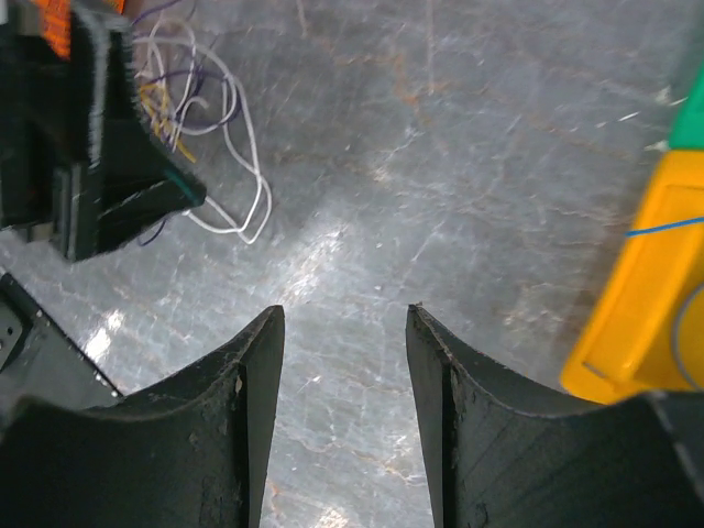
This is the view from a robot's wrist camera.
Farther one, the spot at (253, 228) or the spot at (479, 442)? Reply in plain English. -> That's the spot at (253, 228).
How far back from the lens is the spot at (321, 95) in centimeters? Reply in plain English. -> Somewhere near 26.5 cm.
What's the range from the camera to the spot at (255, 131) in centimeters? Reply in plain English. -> About 28.0 cm.
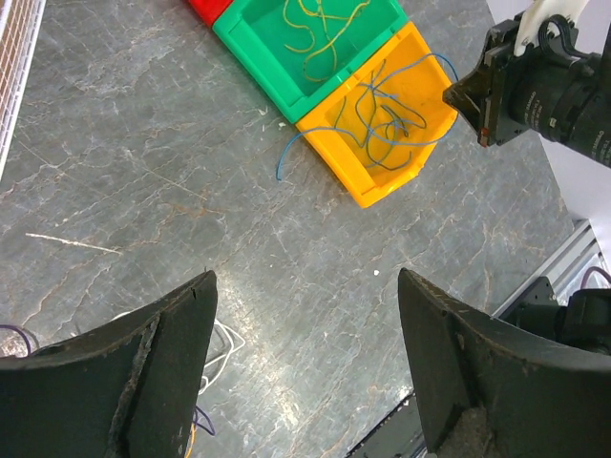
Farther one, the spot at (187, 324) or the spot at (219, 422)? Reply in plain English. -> That's the spot at (219, 422).
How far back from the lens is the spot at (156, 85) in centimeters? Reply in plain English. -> Somewhere near 35.1 cm.
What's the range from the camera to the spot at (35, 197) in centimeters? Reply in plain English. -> About 29.3 cm.
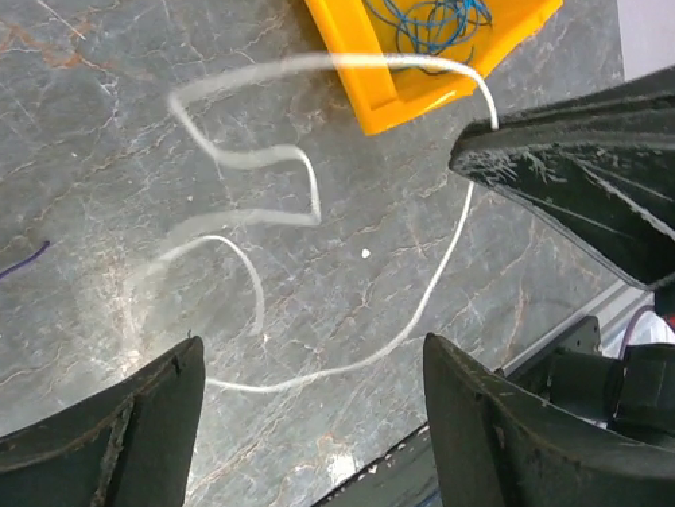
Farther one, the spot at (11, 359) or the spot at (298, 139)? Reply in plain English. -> That's the spot at (298, 139).
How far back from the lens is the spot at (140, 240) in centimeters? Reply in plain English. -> Somewhere near 27.5 cm.
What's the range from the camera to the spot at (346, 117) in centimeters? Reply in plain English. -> About 36.6 cm.
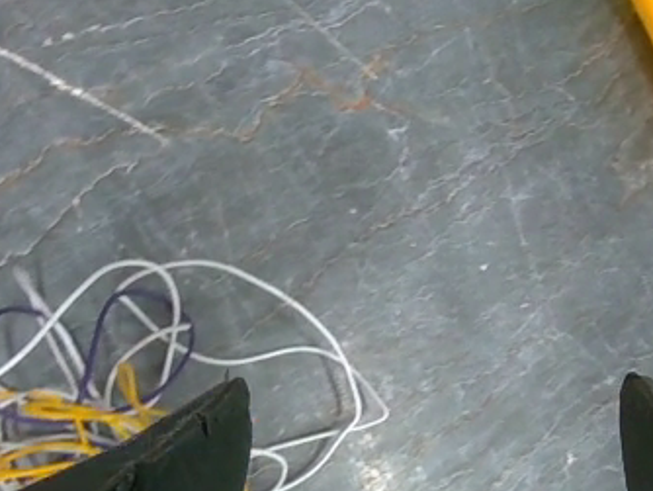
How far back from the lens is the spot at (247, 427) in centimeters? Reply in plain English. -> Somewhere near 14.9 cm.
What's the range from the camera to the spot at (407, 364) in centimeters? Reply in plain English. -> About 31.7 cm.
